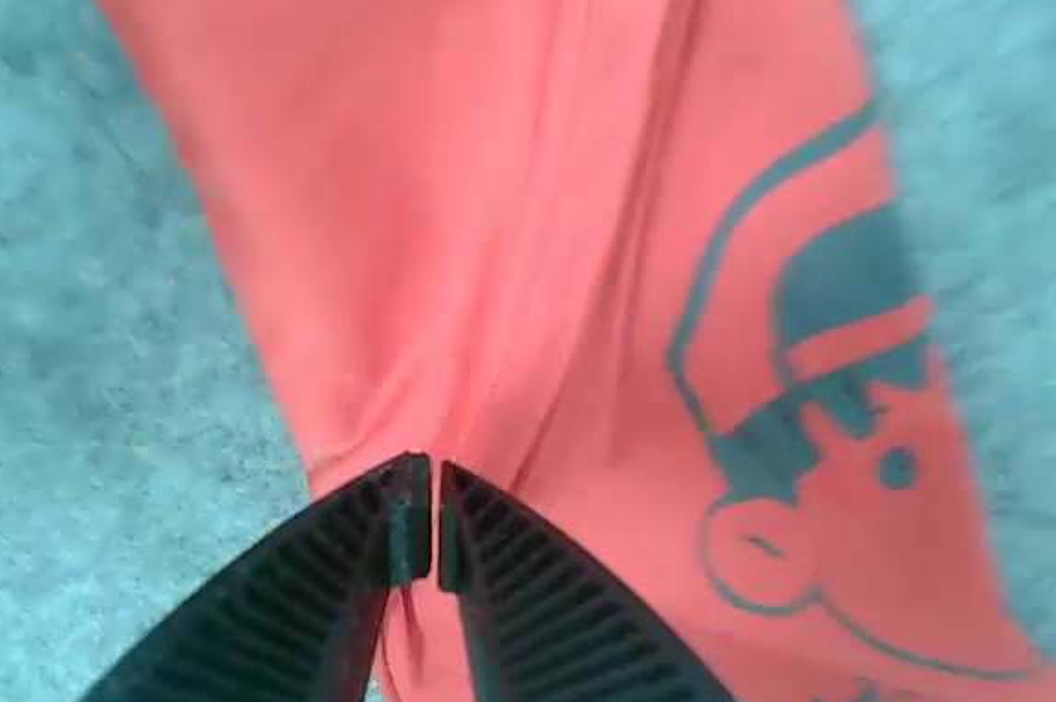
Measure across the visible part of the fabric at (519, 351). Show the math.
Physical size ≈ 12.7 cm
Edges: (290, 421), (898, 236)
Apparent size = sqrt((898 - 290)^2 + (421 - 236)^2) = 636 px
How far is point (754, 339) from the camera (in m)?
0.16
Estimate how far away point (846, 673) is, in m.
0.19
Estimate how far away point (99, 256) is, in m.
0.16
